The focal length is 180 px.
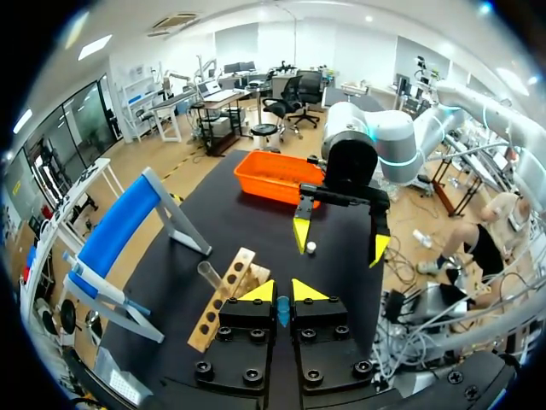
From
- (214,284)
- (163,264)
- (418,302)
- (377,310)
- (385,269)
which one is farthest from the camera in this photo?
(385,269)

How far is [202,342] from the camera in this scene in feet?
0.814

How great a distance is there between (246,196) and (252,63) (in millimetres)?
5507

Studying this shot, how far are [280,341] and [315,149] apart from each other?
2.278 meters

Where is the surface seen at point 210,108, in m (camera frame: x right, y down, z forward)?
(-0.739, -1.087, 1.524)

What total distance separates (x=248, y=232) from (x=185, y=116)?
4544mm

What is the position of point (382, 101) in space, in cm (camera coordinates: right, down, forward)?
(257.3, -290.0, 346.8)

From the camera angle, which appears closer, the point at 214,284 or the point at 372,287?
the point at 214,284

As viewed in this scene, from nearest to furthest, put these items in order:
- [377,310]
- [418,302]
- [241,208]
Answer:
[377,310] < [241,208] < [418,302]

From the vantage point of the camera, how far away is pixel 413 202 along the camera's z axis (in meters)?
1.668

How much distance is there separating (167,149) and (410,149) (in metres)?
3.215

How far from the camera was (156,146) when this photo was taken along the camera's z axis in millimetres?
2604

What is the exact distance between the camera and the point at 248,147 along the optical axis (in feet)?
7.535

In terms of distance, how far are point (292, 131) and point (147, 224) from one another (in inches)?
92.74

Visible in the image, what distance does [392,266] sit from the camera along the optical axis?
1.213m

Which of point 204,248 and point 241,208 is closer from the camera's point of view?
point 204,248

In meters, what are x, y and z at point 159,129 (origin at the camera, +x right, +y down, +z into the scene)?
(-2.252, -1.559, 2.506)

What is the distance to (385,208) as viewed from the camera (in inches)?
9.02

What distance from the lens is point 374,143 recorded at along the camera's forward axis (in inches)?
8.37

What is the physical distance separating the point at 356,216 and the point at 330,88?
97.09 inches

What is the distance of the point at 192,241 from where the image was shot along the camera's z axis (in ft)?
1.558

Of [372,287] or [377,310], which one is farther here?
[372,287]

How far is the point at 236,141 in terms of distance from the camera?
7.984 ft
